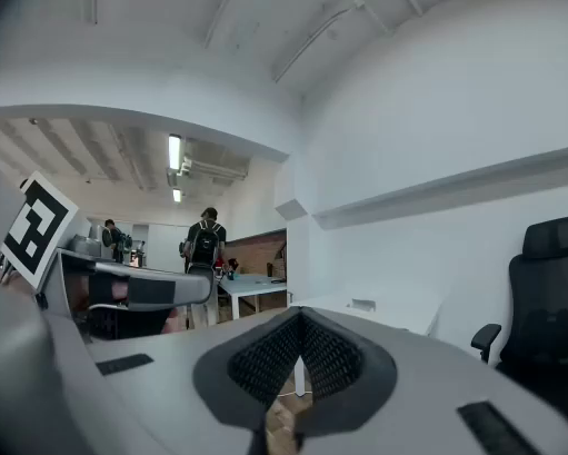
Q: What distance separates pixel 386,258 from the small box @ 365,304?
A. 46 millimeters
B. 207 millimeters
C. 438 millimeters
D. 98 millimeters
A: C
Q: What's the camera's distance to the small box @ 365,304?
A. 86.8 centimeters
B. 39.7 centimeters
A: A
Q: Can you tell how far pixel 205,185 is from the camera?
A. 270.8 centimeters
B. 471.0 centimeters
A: B
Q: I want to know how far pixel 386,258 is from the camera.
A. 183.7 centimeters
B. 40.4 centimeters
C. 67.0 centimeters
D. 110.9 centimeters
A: D
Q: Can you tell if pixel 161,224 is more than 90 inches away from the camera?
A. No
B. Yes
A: B
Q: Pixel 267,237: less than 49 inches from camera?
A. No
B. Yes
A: A
